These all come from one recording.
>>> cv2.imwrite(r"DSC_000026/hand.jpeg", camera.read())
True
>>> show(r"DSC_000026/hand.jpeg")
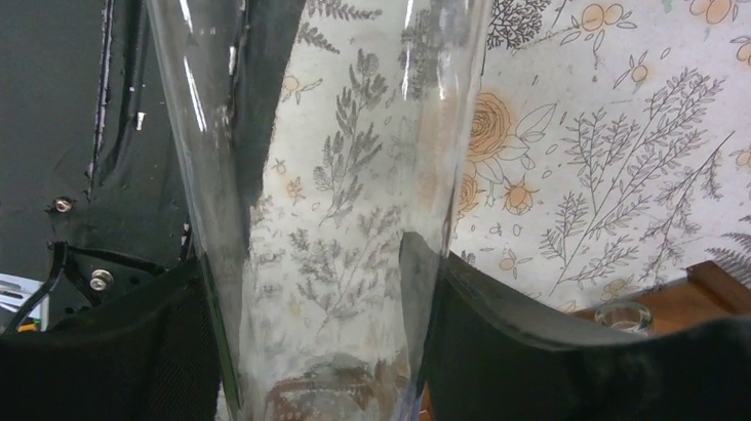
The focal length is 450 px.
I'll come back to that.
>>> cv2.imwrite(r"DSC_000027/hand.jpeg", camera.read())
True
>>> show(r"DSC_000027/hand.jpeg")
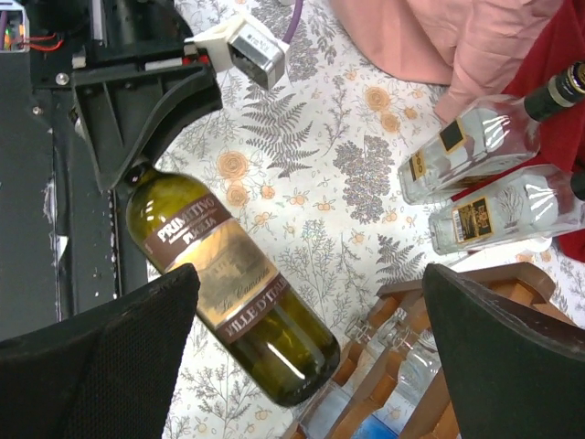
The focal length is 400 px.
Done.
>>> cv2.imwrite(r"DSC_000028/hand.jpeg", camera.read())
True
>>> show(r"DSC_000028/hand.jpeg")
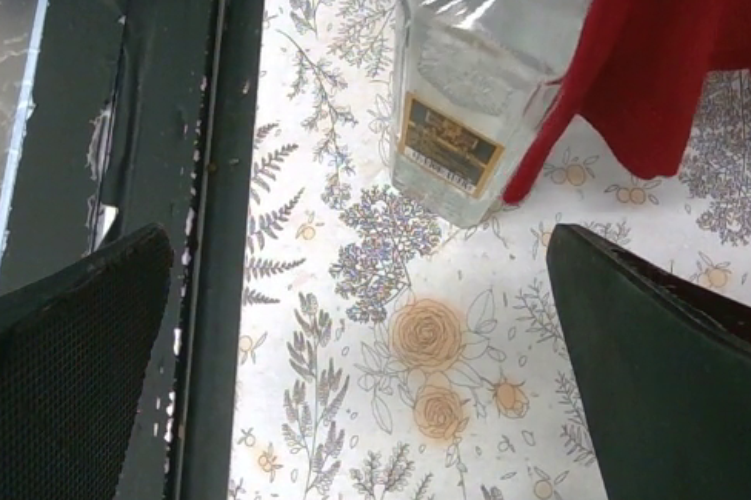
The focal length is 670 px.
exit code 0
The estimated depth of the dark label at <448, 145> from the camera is 29 cm.
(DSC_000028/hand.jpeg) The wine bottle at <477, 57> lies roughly 11 cm from the fingertips.
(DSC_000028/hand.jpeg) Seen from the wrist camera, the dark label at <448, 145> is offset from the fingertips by 4 cm to the right.
